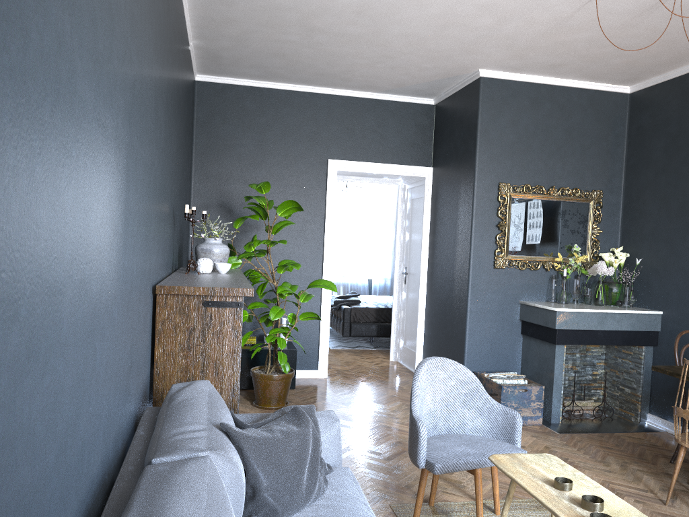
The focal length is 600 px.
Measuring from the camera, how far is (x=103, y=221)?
1.56m

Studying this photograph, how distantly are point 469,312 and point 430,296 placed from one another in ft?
3.11

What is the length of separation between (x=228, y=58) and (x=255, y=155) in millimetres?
1043

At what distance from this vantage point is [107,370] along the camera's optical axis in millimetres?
1717

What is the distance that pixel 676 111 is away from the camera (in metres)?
5.00

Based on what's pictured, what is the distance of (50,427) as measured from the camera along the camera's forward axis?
113 centimetres

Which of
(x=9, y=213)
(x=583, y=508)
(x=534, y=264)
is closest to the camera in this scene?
(x=9, y=213)

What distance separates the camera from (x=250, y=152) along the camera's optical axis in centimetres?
601

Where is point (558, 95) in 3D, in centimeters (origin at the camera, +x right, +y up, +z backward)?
(195, 157, -544)

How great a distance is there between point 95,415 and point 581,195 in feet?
16.3

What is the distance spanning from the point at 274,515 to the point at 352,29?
3564 millimetres

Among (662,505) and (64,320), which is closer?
(64,320)

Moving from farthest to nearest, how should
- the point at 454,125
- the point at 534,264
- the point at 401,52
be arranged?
the point at 454,125 > the point at 534,264 > the point at 401,52

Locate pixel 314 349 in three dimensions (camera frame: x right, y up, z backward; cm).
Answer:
(-31, -85, -625)

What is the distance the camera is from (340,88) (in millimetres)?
6109

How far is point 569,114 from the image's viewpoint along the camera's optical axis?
5473 millimetres

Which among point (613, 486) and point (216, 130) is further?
point (216, 130)

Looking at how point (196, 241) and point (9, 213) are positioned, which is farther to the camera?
point (196, 241)

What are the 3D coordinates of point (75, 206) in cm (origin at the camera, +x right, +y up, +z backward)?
(-56, 13, -125)

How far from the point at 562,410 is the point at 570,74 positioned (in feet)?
9.65

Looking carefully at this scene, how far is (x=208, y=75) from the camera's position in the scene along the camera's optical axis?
585cm

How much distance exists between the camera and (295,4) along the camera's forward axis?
401cm

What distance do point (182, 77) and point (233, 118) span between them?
1.77m
